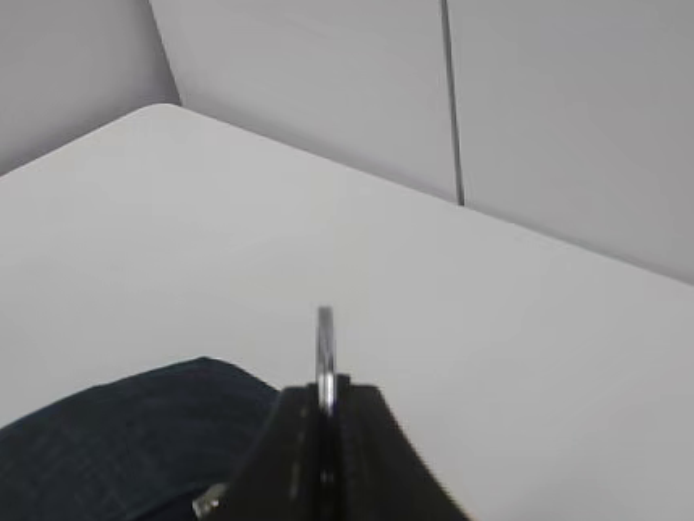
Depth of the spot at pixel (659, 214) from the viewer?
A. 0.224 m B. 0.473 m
B
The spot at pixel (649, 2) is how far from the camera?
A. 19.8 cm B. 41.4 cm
B
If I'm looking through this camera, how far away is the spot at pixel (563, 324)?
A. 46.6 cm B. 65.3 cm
A
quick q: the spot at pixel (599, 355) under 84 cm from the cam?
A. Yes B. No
A
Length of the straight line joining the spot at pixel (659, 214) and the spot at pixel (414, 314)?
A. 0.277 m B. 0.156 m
B
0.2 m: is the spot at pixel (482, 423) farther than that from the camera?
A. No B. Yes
B
